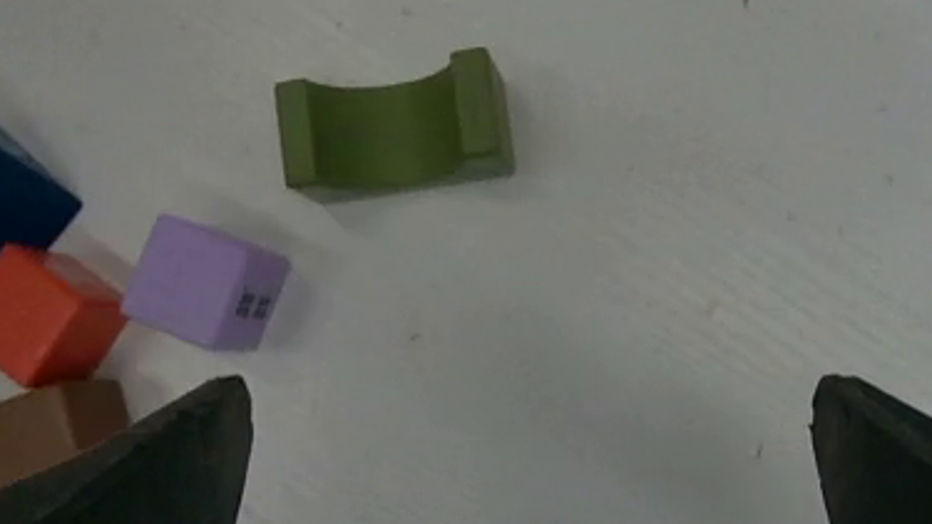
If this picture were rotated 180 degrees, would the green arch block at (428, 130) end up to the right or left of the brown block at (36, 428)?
left
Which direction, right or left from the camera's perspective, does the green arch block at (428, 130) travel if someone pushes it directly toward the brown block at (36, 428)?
left
